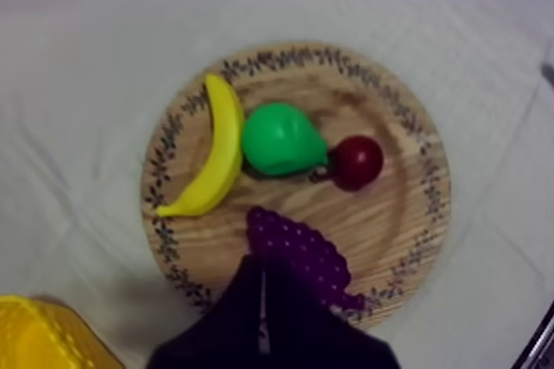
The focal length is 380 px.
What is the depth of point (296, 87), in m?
0.40
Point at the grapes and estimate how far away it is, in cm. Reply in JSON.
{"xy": [302, 250], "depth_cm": 33.2}
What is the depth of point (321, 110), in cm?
39.7
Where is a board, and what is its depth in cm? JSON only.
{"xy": [414, 128], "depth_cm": 37.8}
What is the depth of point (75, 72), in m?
0.44
